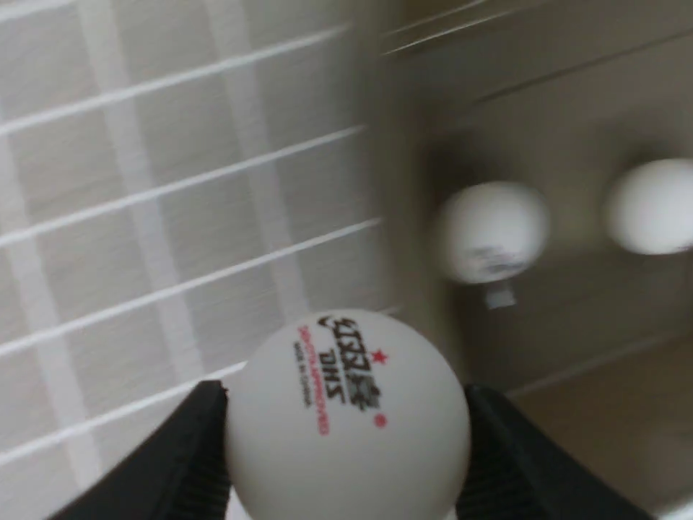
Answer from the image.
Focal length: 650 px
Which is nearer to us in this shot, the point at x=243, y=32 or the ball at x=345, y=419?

the ball at x=345, y=419

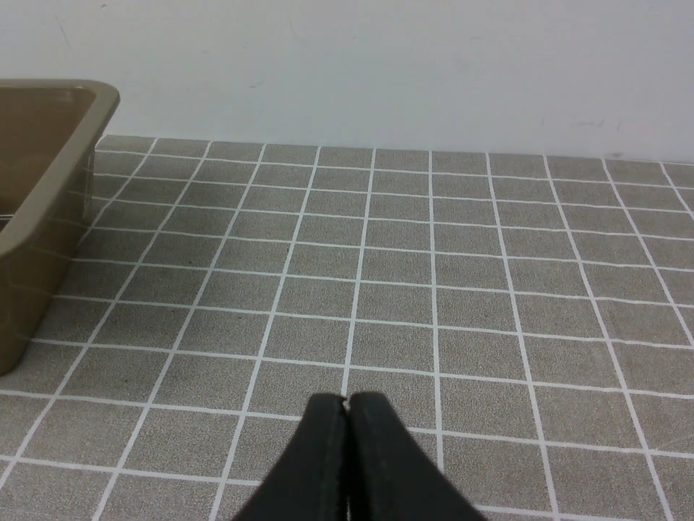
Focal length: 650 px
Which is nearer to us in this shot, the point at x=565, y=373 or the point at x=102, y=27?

the point at x=565, y=373

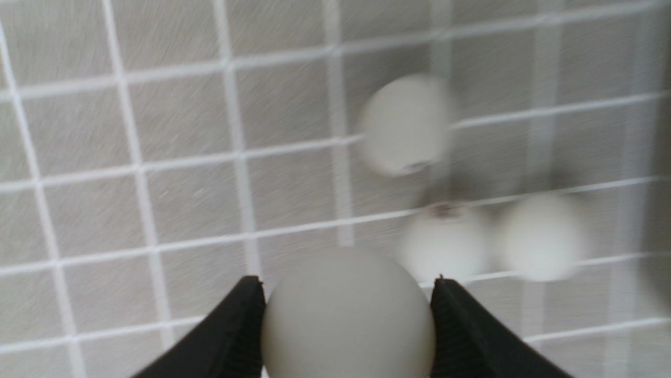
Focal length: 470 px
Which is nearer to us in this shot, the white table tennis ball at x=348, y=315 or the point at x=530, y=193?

the white table tennis ball at x=348, y=315

